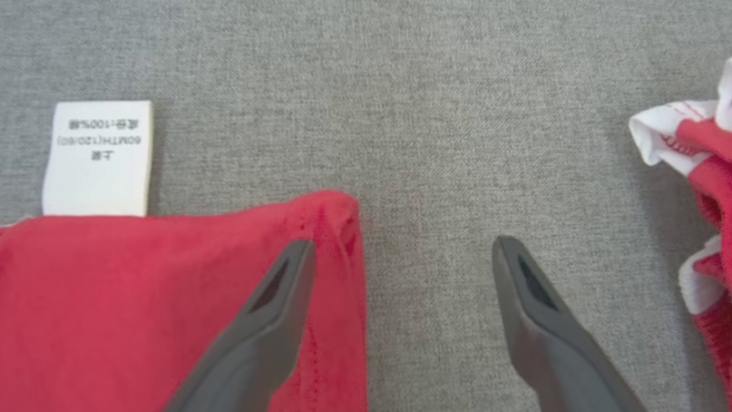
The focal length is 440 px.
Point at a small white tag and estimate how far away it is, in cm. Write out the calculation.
Position in the image: (96, 181)
Opposite edges: (49, 157), (151, 158)
Size in pixels = √((151 − 49)² + (158 − 157)²) = 102 px
Physical size ≈ 2.8 cm
Depth = focal length × physical size / size in pixels = 440 × 2.8 / 102 = 12.1 cm
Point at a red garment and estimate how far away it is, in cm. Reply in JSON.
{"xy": [28, 330], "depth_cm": 11.1}
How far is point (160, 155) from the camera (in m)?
0.124
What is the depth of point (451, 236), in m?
0.127
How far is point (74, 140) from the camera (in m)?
0.121
